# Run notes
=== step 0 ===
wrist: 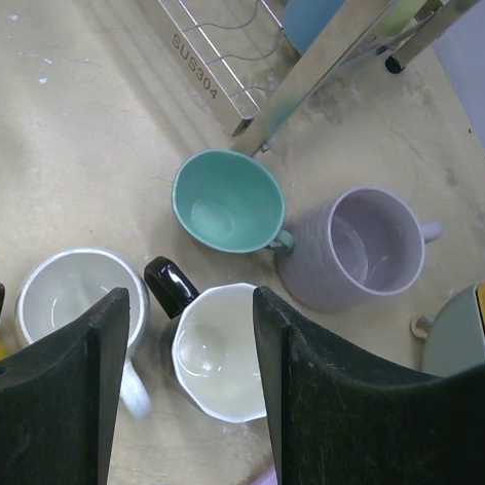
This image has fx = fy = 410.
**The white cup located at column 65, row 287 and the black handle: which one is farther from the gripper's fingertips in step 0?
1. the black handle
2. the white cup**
2.

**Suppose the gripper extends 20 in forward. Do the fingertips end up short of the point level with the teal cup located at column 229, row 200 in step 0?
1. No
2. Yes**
1.

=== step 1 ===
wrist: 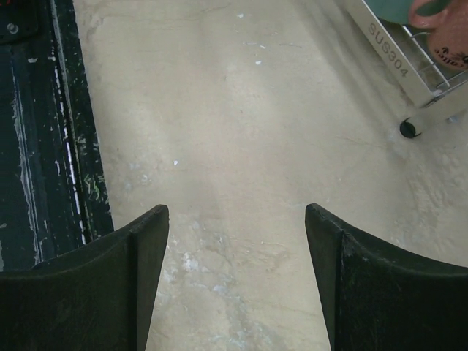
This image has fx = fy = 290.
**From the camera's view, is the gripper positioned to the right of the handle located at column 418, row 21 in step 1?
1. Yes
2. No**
2.

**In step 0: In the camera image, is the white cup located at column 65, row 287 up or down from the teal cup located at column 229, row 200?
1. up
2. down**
2.

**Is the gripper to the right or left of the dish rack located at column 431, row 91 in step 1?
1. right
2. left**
2.

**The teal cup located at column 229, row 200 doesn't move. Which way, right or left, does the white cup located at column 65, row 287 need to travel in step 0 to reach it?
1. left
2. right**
2.

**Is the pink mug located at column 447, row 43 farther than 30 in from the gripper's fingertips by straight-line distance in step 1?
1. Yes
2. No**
2.

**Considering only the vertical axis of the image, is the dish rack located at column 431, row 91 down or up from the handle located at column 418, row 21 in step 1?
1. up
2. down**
2.

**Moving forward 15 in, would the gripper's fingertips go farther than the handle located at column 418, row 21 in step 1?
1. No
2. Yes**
2.

